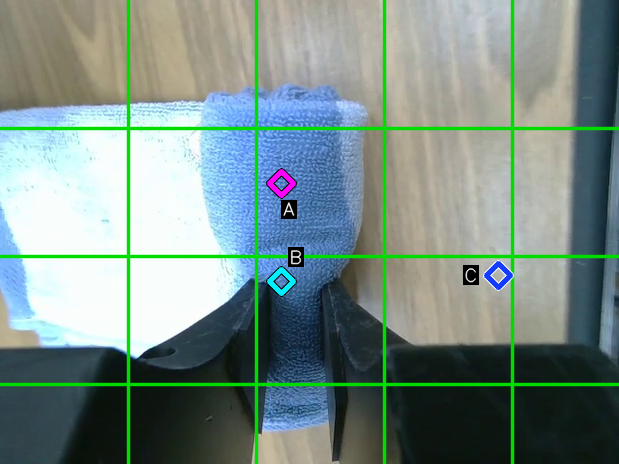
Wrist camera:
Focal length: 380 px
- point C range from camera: 0.153 metres
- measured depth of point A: 0.124 metres
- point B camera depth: 0.129 metres
